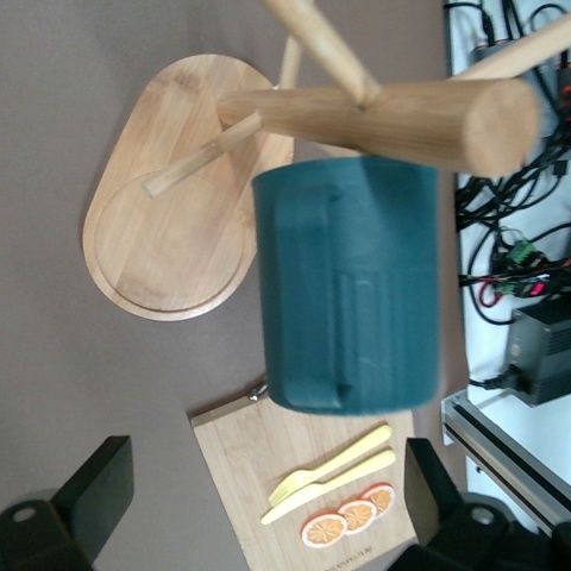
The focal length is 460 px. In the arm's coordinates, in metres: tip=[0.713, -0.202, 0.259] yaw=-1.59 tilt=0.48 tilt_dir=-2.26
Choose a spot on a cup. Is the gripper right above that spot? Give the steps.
Cup: pixel (347, 287)
Going straight down, the gripper lands at: (167, 263)
Gap right in the image ≈ 0.037 m
Gap up in the image ≈ 0.058 m (measured in the arm's xy plane; from this camera angle, the point appears below the landing spot)
Image right, in the arm's axes = (cos(yaw), sin(yaw)) = (cos(-1.59), sin(-1.59)) = (-0.019, -1.000)
Image up, in the arm's axes = (-sin(yaw), cos(yaw)) = (1.000, -0.019)
Move = gap right · image right + gap up · image up = 0.037 · (-0.019, -1.000) + 0.058 · (1.000, -0.019) = (0.057, -0.038) m
Target = tip + move = (0.713, -0.202) + (0.057, -0.038) = (0.770, -0.240) m
Distance to move = √(0.057² + (-0.038)²) = 0.069 m
Lined up (within 0.02 m)? 0.069 ≥ 0.02, so no
